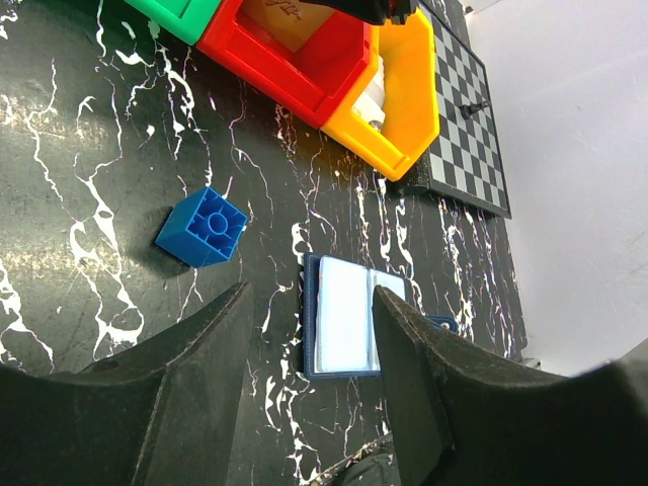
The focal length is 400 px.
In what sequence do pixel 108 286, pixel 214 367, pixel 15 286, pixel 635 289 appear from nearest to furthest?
pixel 214 367 → pixel 15 286 → pixel 108 286 → pixel 635 289

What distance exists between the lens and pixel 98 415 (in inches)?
1.93

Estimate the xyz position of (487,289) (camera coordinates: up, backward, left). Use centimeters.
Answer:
(-6.9, -63.7, -27.6)

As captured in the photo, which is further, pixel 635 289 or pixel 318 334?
pixel 635 289

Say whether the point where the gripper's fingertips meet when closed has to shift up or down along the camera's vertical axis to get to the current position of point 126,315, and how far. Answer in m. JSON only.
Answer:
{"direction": "down", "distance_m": 0.021}

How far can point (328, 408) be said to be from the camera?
33.0cm

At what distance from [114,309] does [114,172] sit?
80 millimetres

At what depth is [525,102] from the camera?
2.512 feet

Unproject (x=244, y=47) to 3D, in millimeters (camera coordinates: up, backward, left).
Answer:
(138, -274, 50)

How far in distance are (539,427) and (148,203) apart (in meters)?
0.244

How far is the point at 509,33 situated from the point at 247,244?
0.805 m

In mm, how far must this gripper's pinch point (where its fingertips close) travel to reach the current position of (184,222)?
109

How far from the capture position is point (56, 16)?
225mm

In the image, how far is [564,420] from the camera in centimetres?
4.2

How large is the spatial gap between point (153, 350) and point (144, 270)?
0.168 m

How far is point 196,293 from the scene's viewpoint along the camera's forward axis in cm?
26.0

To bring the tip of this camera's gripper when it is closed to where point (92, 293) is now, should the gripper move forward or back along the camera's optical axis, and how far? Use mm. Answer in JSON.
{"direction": "forward", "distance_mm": 64}

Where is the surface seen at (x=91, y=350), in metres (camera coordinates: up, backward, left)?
(-0.055, -0.208, 0.119)

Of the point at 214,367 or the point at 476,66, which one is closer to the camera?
the point at 214,367

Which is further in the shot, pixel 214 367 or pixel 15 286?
pixel 15 286

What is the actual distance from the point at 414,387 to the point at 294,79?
273mm

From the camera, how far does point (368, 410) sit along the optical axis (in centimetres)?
36.6

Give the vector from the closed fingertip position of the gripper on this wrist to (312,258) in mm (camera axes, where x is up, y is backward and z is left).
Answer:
(8, -192, 2)

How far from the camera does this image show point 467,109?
2.046 feet

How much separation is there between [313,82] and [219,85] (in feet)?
0.283

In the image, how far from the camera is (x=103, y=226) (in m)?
0.224

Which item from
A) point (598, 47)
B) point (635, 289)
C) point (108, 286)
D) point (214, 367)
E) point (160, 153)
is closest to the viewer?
point (214, 367)
